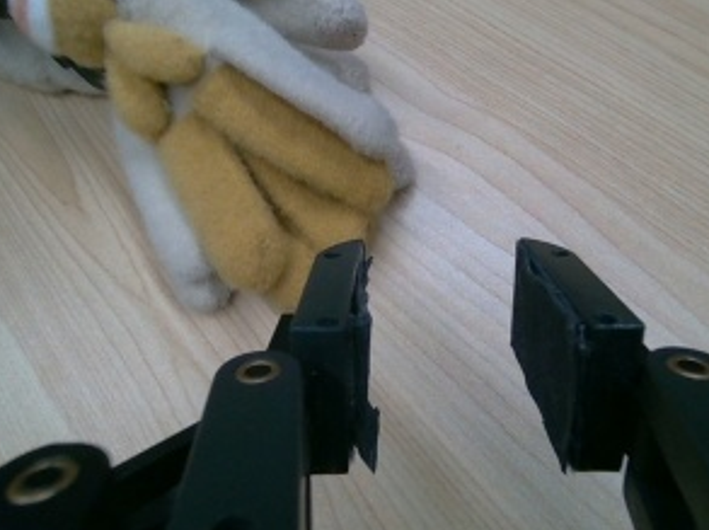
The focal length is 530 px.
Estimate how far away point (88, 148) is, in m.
0.20
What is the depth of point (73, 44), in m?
0.17
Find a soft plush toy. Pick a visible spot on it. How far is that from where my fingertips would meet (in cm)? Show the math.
Where the fingertips would meet: at (437, 277), depth ≈ 11.2 cm
Soft plush toy: at (267, 163), depth ≈ 16.4 cm
Forward = object depth − fingertip depth = 16.4 − 11.2 = 5.2 cm
Right of the fingertips ≈ -4.9 cm
Down from the fingertips ≈ -3.3 cm
Distance = √(forward² + right² + down²) = √(5.2² + (-4.9)² + (-3.3)²) = 7.9 cm
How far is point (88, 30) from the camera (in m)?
0.16
